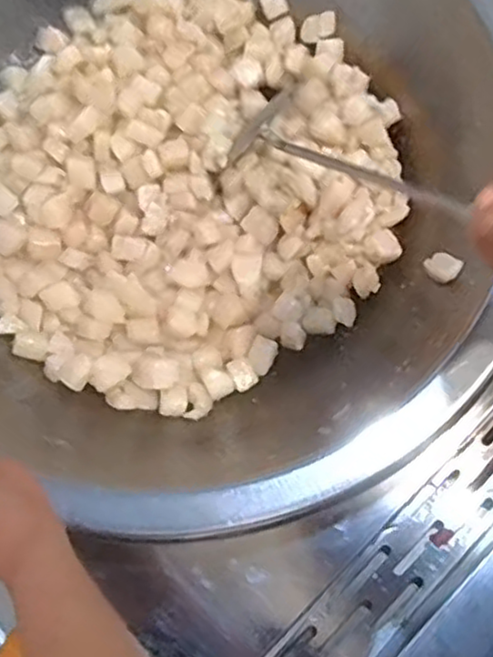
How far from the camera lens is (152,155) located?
660mm

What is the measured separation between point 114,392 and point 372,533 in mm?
248

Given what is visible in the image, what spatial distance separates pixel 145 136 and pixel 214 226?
0.101m

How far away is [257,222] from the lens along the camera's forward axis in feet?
2.196

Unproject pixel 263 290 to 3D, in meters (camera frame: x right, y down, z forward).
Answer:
(0.018, -0.034, 0.667)

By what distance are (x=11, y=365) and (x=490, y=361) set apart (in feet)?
1.271

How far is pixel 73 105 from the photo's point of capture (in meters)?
0.689

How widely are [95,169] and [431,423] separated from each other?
0.388 m

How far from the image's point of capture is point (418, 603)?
51.1 cm

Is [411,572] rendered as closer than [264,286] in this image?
Yes

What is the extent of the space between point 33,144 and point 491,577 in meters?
0.535

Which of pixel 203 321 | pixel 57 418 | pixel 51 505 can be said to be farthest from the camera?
pixel 203 321

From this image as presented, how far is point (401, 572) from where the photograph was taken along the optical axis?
1.703 ft

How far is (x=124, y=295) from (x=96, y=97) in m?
0.188

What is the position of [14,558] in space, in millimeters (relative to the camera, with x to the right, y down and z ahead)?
(-137, 138, 436)

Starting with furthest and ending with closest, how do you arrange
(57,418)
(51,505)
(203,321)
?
(203,321) → (57,418) → (51,505)

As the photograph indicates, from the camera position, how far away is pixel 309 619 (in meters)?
0.516

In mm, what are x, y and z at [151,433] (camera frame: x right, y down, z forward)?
(-75, 87, 590)

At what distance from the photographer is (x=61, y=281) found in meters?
0.658

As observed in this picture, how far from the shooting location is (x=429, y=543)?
52.2 centimetres

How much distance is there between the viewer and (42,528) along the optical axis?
1.480 ft

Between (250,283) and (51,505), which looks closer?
(51,505)

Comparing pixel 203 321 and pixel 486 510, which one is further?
pixel 203 321
